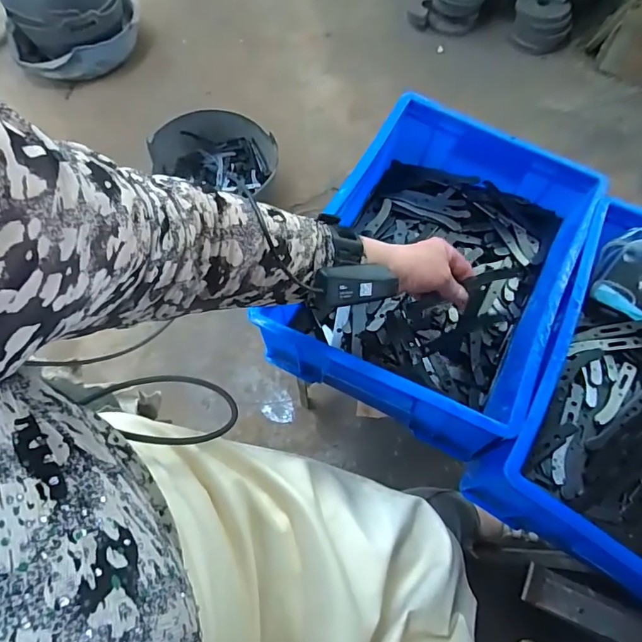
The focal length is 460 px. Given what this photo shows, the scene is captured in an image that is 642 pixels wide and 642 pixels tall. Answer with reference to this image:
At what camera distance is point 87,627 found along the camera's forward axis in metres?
0.140

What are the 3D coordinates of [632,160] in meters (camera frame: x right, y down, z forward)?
(1.151, -0.592, 1.686)

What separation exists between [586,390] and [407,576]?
11.85 inches

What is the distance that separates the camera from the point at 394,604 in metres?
0.479

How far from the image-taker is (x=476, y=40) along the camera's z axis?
77.69 inches

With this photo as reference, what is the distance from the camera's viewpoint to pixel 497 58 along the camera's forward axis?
193.3cm

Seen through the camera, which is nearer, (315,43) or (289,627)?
(289,627)

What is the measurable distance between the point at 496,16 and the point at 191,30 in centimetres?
128.1

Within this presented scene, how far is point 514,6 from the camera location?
1889 mm

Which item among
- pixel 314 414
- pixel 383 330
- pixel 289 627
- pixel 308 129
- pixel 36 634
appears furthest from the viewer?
pixel 308 129

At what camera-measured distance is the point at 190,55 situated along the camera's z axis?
185.3 cm

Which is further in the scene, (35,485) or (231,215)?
(231,215)

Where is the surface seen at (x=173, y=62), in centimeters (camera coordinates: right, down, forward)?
(-59.7, -104.9, 185.2)

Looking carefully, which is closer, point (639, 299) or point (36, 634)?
point (36, 634)

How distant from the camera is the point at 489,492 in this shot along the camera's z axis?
1.681 ft

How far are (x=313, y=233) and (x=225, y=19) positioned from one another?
6.479ft

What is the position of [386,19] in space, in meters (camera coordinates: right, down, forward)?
(0.292, -1.339, 2.029)

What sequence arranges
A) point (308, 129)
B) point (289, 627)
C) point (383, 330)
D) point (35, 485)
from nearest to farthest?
1. point (35, 485)
2. point (289, 627)
3. point (383, 330)
4. point (308, 129)

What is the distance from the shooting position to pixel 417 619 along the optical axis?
1.567 feet

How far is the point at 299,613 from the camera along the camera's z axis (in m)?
0.413

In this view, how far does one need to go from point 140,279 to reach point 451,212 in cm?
52.8

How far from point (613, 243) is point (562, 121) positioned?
1.466 metres

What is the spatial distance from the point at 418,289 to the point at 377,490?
0.251 m
